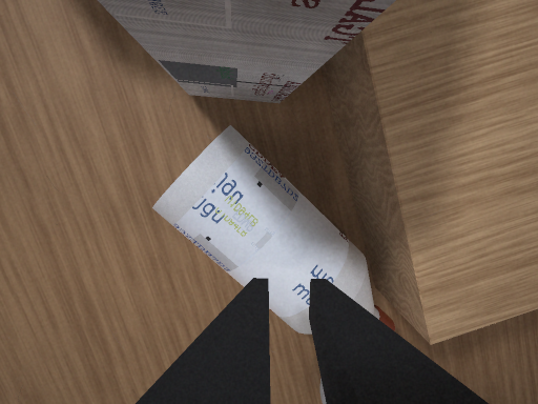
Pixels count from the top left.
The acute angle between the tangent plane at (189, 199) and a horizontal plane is 16 deg.
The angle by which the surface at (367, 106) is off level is 90 deg.
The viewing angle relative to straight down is 11 deg.
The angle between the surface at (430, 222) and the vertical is 90 deg.
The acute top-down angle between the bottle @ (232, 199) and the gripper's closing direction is 43 deg.
